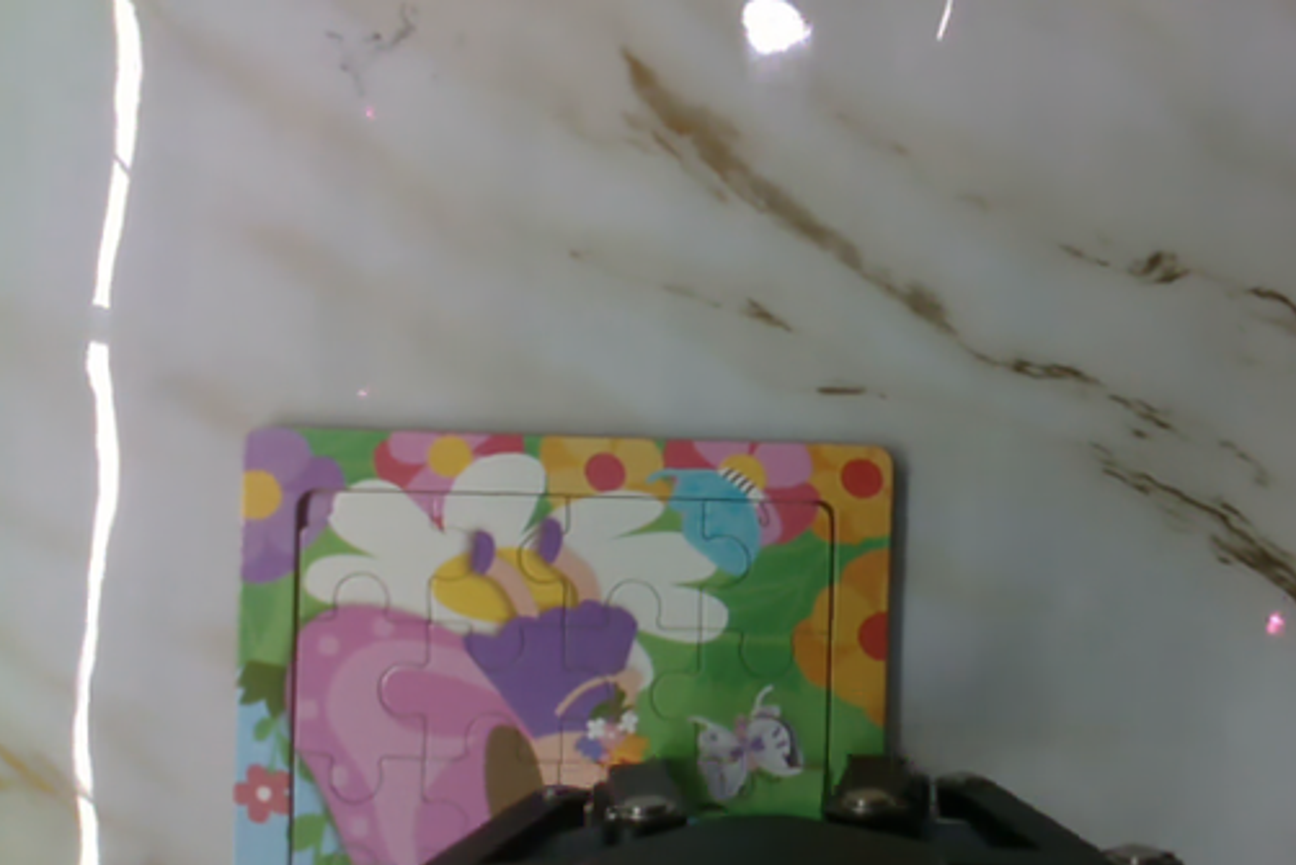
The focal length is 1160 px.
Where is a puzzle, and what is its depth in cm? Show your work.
Location: (548, 608)
Opposite edges: (238, 676), (884, 692)
Size in pixels = √((884 − 238)² + (692 − 676)²) = 646 px
Real size ≈ 14.7 cm
Depth = focal length × real size ÷ size in pixels = 1160 × 14.7 ÷ 646 = 26.4 cm
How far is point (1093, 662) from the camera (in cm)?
26.7
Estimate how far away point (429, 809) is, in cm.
26.7
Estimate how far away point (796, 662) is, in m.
0.26
